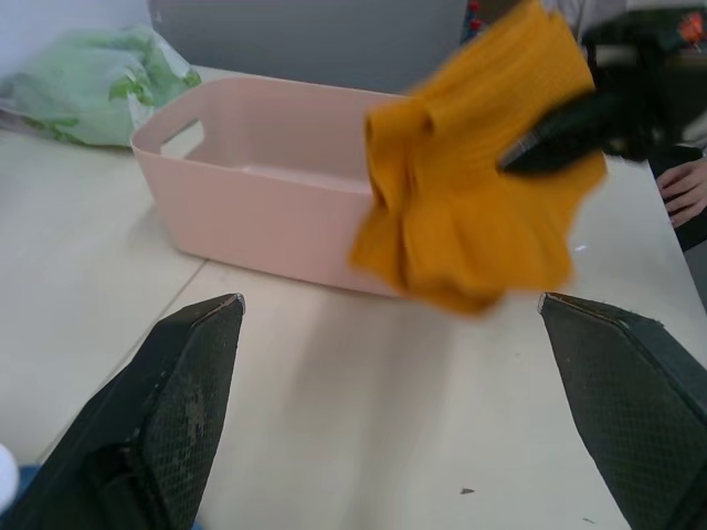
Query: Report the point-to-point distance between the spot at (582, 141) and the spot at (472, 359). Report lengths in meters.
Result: The distance of the spot at (582, 141) from the spot at (472, 359) is about 0.165 m.
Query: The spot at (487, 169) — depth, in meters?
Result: The camera is separated from the spot at (487, 169) by 0.195 m.
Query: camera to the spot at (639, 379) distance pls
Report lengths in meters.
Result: The spot at (639, 379) is at a depth of 0.068 m.
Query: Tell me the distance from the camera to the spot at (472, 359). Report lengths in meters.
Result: The distance from the camera to the spot at (472, 359) is 0.303 m.
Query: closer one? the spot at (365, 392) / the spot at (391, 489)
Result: Of the spot at (365, 392) and the spot at (391, 489), the lower depth value goes to the spot at (391, 489).
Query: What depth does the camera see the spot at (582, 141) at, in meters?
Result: Along the camera's viewing axis, the spot at (582, 141) is 0.193 m out.
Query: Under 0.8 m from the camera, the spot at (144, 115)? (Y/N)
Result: Y
